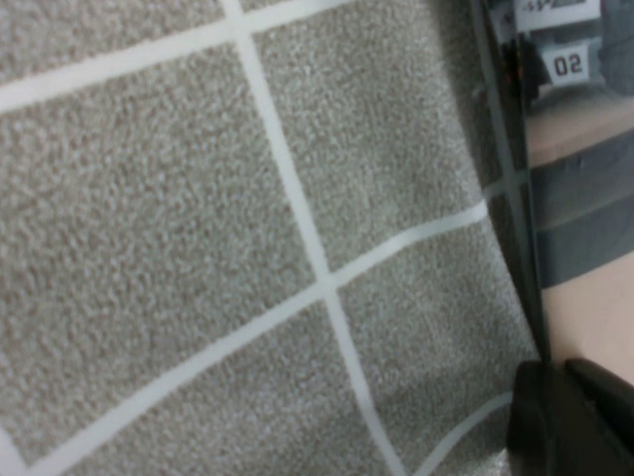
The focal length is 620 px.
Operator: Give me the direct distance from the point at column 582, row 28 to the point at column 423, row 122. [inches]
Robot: They're about 1.4 in apart.
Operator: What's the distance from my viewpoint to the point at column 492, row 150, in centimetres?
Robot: It's about 11.5 cm away.
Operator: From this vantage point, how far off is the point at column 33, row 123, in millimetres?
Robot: Around 68 mm.
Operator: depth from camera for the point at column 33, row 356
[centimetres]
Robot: Roughly 6.9 cm.
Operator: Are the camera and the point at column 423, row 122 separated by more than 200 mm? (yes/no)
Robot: No
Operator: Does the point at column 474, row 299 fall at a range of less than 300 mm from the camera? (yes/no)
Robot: Yes
